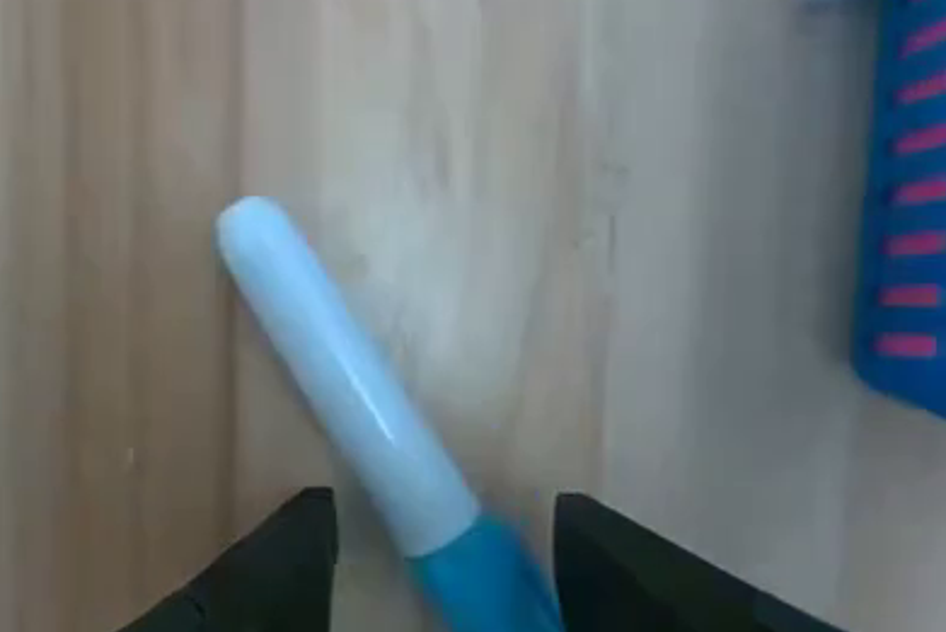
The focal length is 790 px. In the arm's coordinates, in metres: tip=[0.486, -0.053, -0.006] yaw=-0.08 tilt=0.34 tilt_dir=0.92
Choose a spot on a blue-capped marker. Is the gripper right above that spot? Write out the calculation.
Blue-capped marker: pixel (390, 468)
Where the gripper would land: (442, 515)
Gap right in the picture: about -0.009 m
Gap up in the picture: about 0.007 m
Picture right, in the arm's axes = (cos(yaw), sin(yaw)) = (cos(-0.08), sin(-0.08)) = (0.997, -0.080)
Picture up, in the arm's axes = (-sin(yaw), cos(yaw)) = (0.080, 0.997)
Move = gap right * picture right + gap up * picture up = -0.009 * (0.997, -0.080) + 0.007 * (0.080, 0.997) = (-0.008, 0.008) m
Target = tip + move = (0.486, -0.053) + (-0.008, 0.008) = (0.478, -0.045) m
Length of the move = sqrt((-0.008)^2 + 0.008^2) = 0.011 m
Lined up (within 0.02 m)? 0.011 < 0.02, so yes
